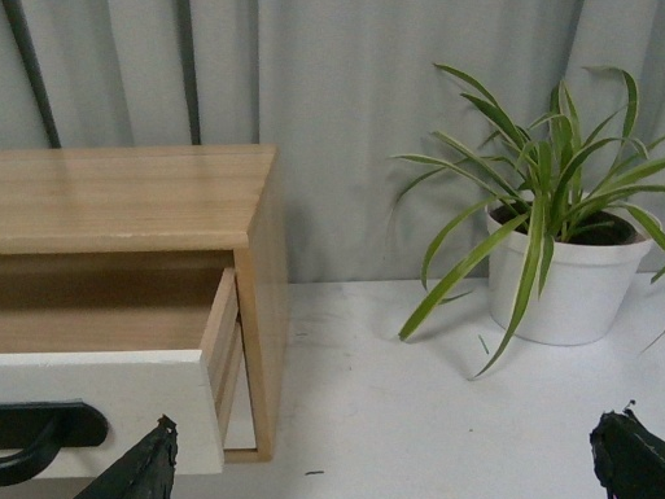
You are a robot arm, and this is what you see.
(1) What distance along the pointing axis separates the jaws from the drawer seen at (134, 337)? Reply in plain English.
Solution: The drawer seen at (134, 337) lies ahead of the gripper tips, along the gripper axis, by 23.7 centimetres.
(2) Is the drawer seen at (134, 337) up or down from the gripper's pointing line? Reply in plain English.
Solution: In the end effector's frame, pointing straight at the drawer seen at (134, 337) requires the gripper to move down.
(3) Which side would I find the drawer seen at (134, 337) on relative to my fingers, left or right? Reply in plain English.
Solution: To bring the tool in line with the drawer seen at (134, 337), nudge it left.
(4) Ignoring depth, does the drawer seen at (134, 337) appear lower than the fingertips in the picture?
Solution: No.
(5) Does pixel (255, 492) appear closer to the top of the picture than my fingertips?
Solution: No.
